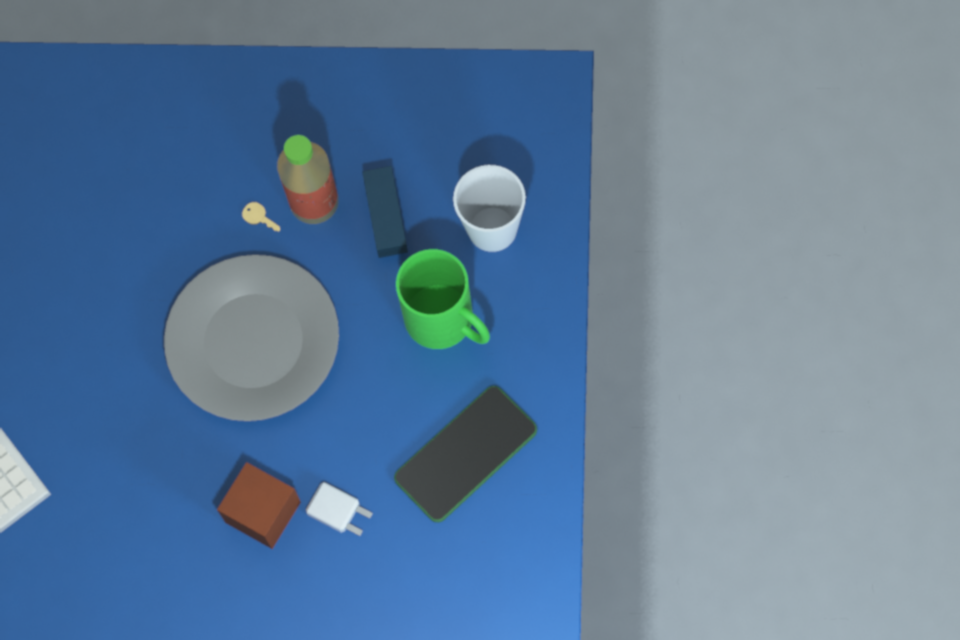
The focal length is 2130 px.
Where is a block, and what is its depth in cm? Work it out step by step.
Location: (385, 212)
Opposite edges: (376, 169), (392, 254)
Size in the image = √((392 − 376)² + (254 − 169)²) = 86 px
Physical size ≈ 10.3 cm
Distance from the camera = focal length × physical size ÷ size in the image = 2130 × 10.3 ÷ 86 = 255.1 cm
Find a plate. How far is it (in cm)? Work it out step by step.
Location: (251, 338)
Opposite edges: (190, 399), (312, 276)
Size in the image = √((312 − 190)² + (399 − 276)²) = 173 px
Physical size ≈ 19.5 cm
Distance from the camera = focal length × physical size ÷ size in the image = 2130 × 19.5 ÷ 173 = 240.1 cm
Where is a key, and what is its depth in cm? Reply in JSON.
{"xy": [257, 216], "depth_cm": 244.8}
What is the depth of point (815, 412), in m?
3.097
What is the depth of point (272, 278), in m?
2.413
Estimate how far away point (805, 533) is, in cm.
303.8
